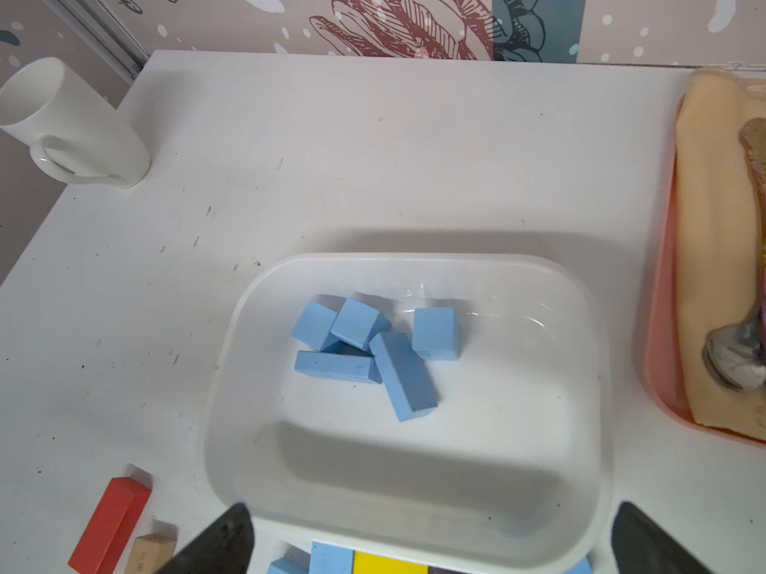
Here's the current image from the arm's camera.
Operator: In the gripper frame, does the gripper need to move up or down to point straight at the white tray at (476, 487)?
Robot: Down
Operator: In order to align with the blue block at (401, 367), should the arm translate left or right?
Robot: Left
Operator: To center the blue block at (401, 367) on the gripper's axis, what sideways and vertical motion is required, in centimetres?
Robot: 2.4cm to the left and 5.7cm down
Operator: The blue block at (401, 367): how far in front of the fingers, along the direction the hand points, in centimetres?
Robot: 15.2cm
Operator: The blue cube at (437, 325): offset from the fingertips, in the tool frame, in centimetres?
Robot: 0.2cm to the right, 3.1cm down and 16.4cm forward
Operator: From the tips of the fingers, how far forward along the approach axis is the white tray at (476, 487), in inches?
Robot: 4.3in
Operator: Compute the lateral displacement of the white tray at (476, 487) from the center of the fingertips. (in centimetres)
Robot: 2.9cm to the right
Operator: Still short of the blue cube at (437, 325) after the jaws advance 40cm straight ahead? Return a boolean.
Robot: False
